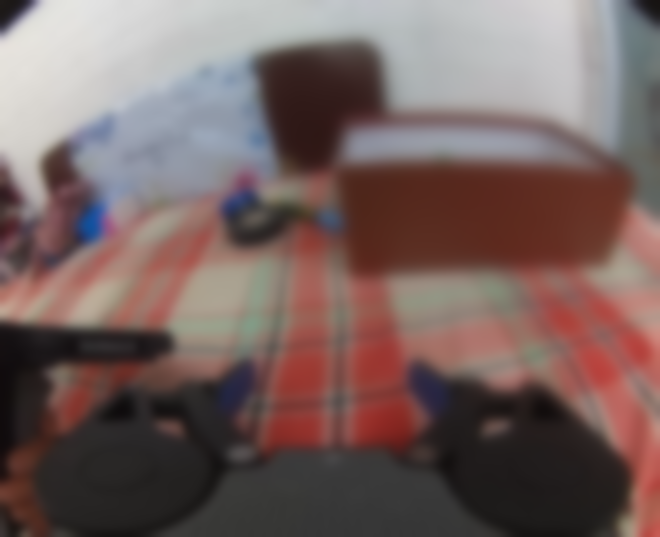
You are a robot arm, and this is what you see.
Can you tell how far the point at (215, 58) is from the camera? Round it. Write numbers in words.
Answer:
forty centimetres
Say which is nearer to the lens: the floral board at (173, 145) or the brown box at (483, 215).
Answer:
the brown box
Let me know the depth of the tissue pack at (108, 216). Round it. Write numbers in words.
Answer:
forty-six centimetres
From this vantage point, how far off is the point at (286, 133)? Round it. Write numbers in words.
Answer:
forty-eight centimetres
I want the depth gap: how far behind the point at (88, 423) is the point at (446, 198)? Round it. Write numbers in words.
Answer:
fifteen centimetres
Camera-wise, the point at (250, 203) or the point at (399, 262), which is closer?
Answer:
the point at (399, 262)
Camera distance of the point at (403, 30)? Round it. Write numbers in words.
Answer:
thirty-seven centimetres
